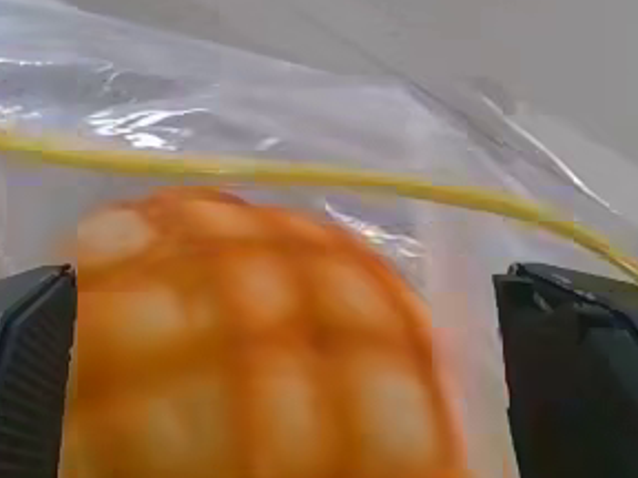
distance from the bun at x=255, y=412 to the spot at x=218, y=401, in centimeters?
0.6
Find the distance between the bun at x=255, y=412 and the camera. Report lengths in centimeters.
12.9
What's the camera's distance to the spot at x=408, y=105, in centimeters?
28.8
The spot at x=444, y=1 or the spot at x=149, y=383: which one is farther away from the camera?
spot at x=444, y=1
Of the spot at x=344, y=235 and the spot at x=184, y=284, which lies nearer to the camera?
spot at x=184, y=284
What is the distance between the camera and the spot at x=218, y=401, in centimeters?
12.9
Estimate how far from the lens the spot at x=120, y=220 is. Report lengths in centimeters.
15.9
